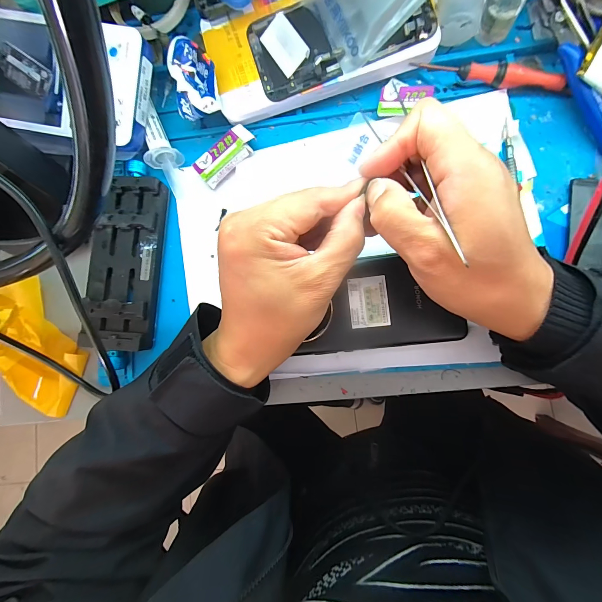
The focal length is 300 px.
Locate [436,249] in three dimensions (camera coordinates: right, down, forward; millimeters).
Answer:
(67, -25, 147)

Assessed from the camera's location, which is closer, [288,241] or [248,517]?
[288,241]

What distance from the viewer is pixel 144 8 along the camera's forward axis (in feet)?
0.90

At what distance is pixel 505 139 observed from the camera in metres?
0.24

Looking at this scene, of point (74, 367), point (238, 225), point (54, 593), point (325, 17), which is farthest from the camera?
point (74, 367)

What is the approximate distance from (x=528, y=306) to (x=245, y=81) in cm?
27.3

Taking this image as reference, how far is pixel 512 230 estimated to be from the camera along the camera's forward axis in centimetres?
13.9

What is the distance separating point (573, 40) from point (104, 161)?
0.33 metres

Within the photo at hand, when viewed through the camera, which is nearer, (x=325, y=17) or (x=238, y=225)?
(x=238, y=225)

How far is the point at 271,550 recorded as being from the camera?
21.1cm

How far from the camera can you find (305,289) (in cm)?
16.1

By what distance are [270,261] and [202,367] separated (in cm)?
7.7

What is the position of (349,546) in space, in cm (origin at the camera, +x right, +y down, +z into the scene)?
(4.8, 24.6, 29.7)

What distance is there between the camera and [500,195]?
13.7 centimetres

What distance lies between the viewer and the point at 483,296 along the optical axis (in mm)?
150

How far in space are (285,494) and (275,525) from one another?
2.6 cm

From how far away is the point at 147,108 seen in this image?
0.853 feet

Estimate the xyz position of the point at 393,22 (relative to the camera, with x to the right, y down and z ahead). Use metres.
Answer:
(0.066, -0.199, 0.213)

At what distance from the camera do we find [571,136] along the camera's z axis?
23.8 cm

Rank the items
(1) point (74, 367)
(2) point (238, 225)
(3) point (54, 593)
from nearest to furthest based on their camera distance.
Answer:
(2) point (238, 225) → (3) point (54, 593) → (1) point (74, 367)

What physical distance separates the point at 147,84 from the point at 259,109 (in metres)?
0.10

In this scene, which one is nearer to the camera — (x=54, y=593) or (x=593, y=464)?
(x=54, y=593)

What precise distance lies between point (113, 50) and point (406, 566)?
49.7cm
